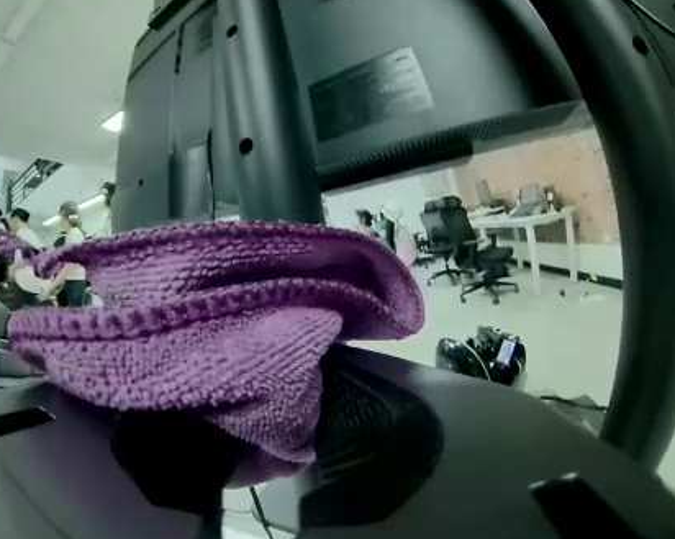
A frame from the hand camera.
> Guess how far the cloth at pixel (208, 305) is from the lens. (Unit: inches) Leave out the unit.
2.2
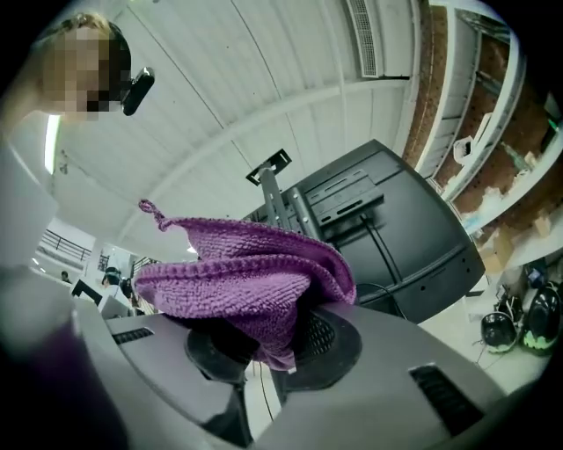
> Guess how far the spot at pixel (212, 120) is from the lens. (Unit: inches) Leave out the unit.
44.7
